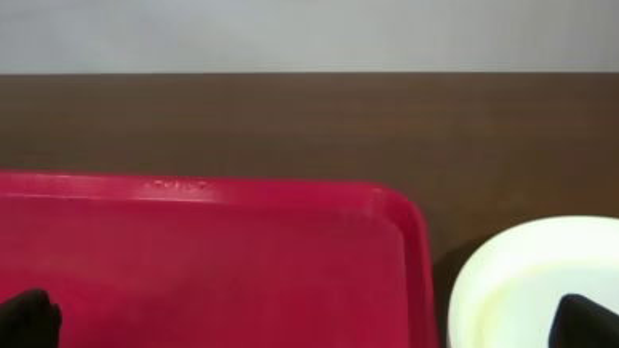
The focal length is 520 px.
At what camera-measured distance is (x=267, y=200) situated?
405 mm

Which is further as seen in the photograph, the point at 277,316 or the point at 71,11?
the point at 71,11

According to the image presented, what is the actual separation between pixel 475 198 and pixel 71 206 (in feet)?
1.049

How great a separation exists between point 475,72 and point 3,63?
0.605 meters

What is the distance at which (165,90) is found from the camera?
601mm

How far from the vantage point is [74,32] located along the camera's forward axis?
0.631 m

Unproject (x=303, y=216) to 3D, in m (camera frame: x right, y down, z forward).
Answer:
(-0.005, 0.031, 0.393)

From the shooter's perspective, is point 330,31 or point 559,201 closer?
point 559,201

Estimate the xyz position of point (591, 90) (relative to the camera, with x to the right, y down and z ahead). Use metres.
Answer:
(0.299, -0.090, 0.548)

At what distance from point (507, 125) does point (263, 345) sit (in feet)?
1.064

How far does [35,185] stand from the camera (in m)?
0.430

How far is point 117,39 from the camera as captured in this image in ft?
2.064

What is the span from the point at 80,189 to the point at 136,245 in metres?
0.089

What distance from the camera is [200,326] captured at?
313mm

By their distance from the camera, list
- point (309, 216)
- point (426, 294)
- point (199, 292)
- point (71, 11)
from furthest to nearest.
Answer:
point (71, 11), point (309, 216), point (199, 292), point (426, 294)

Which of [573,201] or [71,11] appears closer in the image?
[573,201]

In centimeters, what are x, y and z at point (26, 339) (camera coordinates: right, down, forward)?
(-4.7, 2.7, 8.7)

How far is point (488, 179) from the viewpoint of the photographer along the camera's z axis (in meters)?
0.425

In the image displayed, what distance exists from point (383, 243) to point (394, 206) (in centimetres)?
3.1

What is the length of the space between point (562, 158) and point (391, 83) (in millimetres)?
209

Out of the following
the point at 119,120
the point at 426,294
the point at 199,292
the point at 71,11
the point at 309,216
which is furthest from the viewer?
the point at 71,11

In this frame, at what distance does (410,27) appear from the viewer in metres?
0.579

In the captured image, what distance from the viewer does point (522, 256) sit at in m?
0.326
